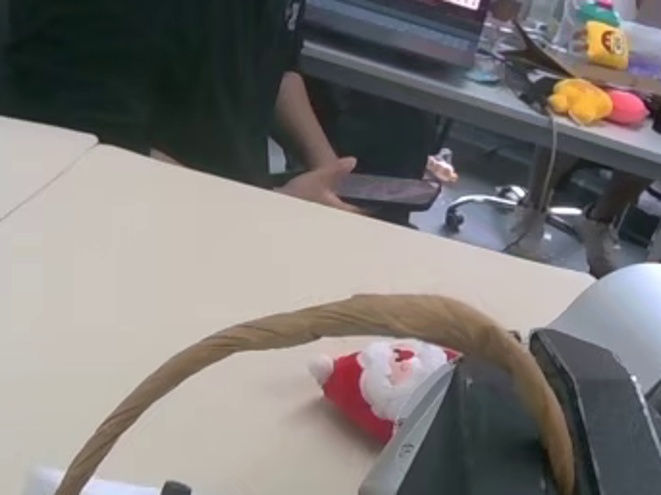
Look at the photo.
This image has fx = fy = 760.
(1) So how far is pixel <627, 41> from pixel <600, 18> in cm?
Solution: The distance from pixel <627, 41> to pixel <600, 18> is 8.8 centimetres.
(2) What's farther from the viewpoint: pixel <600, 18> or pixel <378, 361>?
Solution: Of pixel <600, 18> and pixel <378, 361>, the more distant from the viewpoint is pixel <600, 18>.
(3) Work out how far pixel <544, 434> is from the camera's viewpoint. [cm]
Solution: The distance between the lens and pixel <544, 434> is 6.6 centimetres.
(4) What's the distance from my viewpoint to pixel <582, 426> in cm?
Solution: The camera is separated from pixel <582, 426> by 6.7 centimetres.
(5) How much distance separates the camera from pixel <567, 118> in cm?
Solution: The estimated depth of pixel <567, 118> from the camera is 126.8 centimetres.
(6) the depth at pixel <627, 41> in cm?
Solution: Pixel <627, 41> sits 149.7 centimetres from the camera.
